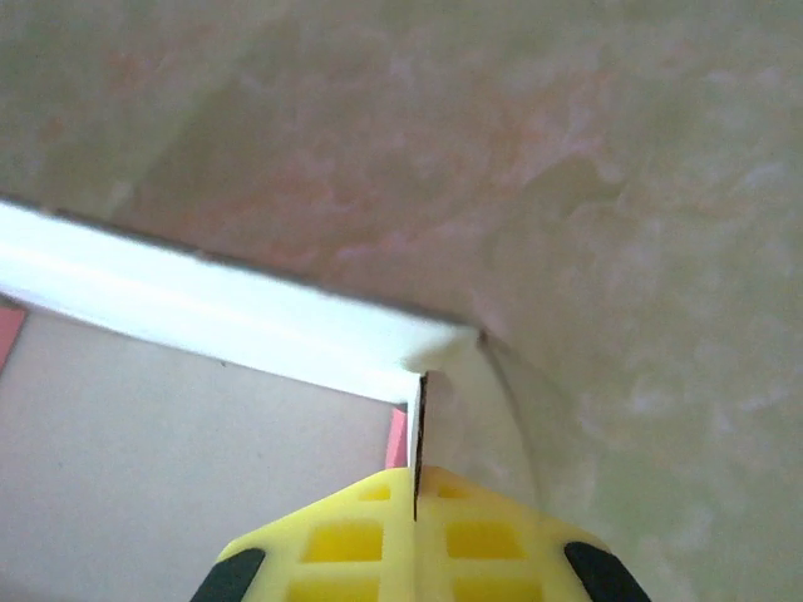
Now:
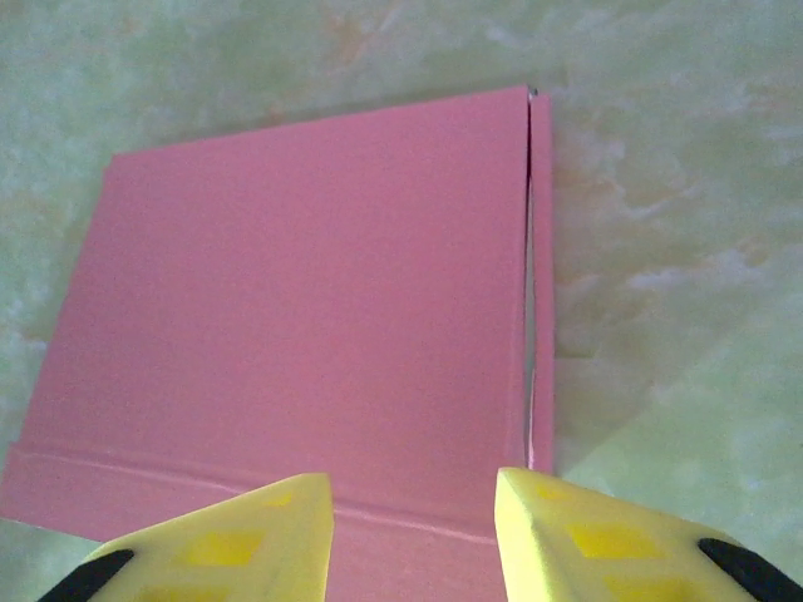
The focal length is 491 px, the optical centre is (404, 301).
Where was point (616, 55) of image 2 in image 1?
[328, 104]
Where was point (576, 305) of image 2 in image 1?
[303, 272]
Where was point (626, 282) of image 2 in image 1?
[336, 254]
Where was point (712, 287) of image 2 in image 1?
[388, 255]
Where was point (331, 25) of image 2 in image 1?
[115, 58]
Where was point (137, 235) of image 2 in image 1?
out of view
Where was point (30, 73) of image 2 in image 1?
out of view
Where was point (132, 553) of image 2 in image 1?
on the gripper
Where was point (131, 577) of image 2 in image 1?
on the gripper
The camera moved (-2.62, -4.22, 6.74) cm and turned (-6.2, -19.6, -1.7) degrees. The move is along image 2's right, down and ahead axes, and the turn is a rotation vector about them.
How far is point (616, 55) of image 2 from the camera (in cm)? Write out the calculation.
In image 1: (328, 104)
Lens distortion: small
Without the rotation = (328, 104) rotated by (6.2, 19.6, 1.7) degrees = (505, 37)
Disparity in x = 505 − 616 = -111 px
Pixels from centre = 505 − 404 = 101 px
Depth = (focal length × move right − pixels from centre × move ahead) / disparity = (491 × (-2.62) − 101 × 6.74) / (-111) = (-1286.42 − 680.74) / (-111) = -1967.16 / (-111) = 17.7 cm
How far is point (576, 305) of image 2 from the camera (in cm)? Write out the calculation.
In image 1: (303, 272)
Lens distortion: small
Without the rotation = (303, 272) rotated by (6.2, 19.6, 1.7) degrees = (474, 218)
Disparity in x = 474 − 576 = -102 px
Pixels from centre = 474 − 404 = 70 px
Depth = (focal length × move right − pixels from centre × move ahead) / disparity = (491 × (-2.62) − 70 × 6.74) / (-102) = (-1286.42 − 471.8) / (-102) = -1758.22 / (-102) = 17.2 cm
